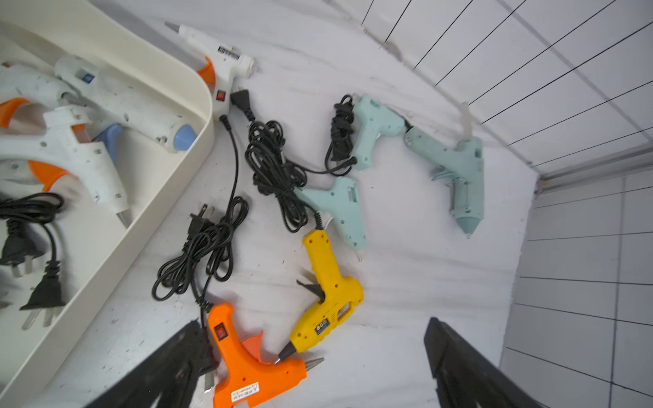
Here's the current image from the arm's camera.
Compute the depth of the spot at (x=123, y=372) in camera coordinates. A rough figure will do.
Roughly 24 centimetres.

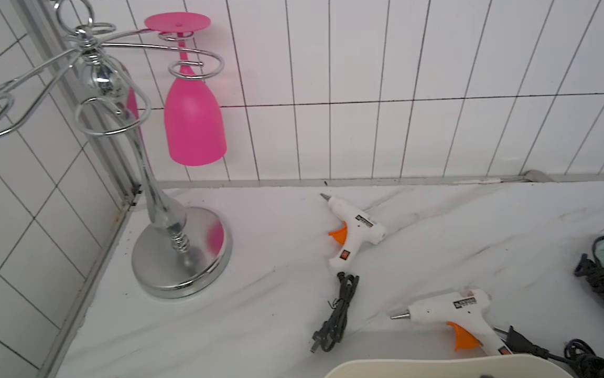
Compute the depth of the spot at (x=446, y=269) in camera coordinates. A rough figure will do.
Roughly 50 centimetres.

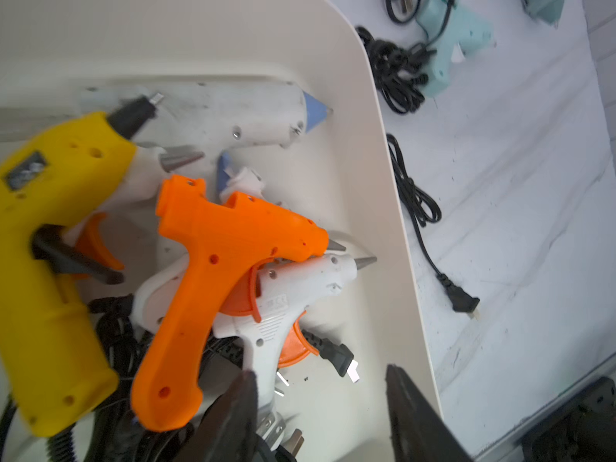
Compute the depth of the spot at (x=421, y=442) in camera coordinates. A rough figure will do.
Roughly 6 centimetres.

